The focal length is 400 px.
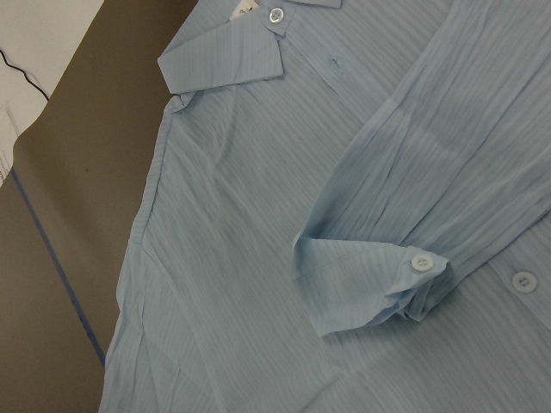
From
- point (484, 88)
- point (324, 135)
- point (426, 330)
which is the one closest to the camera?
point (484, 88)

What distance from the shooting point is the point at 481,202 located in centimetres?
24.4

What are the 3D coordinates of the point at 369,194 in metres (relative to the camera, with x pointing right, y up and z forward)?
(0.066, 0.008, 0.282)

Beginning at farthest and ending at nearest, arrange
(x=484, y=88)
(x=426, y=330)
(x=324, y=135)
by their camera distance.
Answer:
(x=324, y=135), (x=426, y=330), (x=484, y=88)

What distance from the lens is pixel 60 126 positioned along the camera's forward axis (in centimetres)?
47.7

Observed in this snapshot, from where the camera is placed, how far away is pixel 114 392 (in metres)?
0.430

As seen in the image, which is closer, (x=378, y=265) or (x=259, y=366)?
(x=378, y=265)

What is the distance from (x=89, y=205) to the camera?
17.77 inches

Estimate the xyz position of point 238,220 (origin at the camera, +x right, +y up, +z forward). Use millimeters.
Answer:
(-33, -13, 344)

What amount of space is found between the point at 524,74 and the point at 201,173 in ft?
0.842

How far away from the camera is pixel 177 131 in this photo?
379mm

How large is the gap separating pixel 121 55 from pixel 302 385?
368mm

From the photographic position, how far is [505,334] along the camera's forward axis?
241 mm

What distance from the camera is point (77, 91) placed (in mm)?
459

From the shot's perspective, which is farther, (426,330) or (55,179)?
(55,179)

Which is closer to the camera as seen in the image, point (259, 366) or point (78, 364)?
point (259, 366)

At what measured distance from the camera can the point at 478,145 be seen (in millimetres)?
245

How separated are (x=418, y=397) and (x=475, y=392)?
1.43 inches

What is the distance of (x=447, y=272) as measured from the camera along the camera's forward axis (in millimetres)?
256

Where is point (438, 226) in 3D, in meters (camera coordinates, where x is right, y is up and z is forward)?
(0.105, -0.014, 0.258)

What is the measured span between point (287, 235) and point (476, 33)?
0.188 metres

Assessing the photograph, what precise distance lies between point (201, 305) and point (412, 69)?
0.867 ft

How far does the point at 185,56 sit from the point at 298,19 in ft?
0.381
